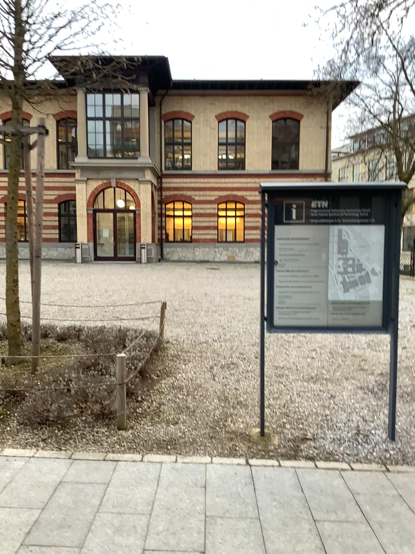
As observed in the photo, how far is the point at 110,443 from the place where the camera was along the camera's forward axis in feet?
11.0

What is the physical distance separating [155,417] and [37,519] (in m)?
1.54

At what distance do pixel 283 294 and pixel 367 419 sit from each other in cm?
137

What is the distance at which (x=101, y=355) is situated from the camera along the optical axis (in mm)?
4953

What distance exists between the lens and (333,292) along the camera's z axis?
3.60m

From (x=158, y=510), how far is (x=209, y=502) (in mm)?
308

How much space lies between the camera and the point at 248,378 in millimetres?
4836

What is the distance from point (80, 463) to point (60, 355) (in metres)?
1.96

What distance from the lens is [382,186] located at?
11.3ft

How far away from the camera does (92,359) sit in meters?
4.83

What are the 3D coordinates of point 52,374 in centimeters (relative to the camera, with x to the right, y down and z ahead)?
(-147, 98, 434)

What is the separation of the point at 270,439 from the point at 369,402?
4.05ft

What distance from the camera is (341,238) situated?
3568 mm

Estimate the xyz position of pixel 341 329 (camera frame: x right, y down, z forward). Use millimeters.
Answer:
(1047, 450, 3557)

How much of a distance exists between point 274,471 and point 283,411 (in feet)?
3.56

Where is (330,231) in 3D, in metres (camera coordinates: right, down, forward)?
(0.96, -0.31, 3.56)

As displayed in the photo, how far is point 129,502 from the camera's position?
2.61m

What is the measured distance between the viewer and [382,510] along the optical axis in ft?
8.62
